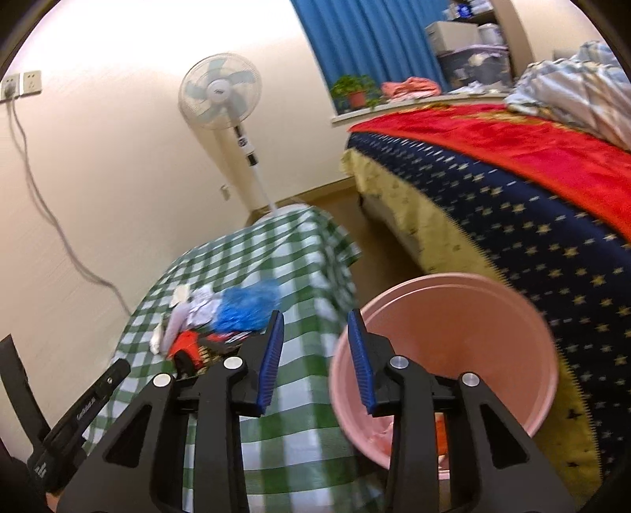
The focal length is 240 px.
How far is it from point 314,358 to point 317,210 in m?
0.395

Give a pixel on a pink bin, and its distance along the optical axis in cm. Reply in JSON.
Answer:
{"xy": [445, 354], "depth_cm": 32.7}

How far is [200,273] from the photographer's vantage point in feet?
1.762

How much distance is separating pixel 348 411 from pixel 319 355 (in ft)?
0.232

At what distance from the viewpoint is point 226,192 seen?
1328 millimetres

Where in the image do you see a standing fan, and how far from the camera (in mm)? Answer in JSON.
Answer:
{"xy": [220, 94], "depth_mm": 931}

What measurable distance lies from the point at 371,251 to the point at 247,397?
98.2cm

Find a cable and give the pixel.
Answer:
[51, 220]

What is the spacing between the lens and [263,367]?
0.079 m

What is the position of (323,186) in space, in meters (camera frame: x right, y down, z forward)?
(0.060, -0.497, 1.602)

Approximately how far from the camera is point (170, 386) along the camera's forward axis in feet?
0.204

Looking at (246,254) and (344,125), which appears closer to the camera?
(246,254)

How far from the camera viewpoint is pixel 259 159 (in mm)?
1453

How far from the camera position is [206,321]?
360 millimetres

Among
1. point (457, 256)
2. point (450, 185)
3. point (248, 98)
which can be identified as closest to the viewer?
point (450, 185)

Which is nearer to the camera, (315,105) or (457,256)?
(457,256)

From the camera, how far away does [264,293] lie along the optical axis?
0.329m

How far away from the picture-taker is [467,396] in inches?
2.21

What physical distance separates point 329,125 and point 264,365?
63.00 inches

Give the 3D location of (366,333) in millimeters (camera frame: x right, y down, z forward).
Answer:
(21, 31, 97)
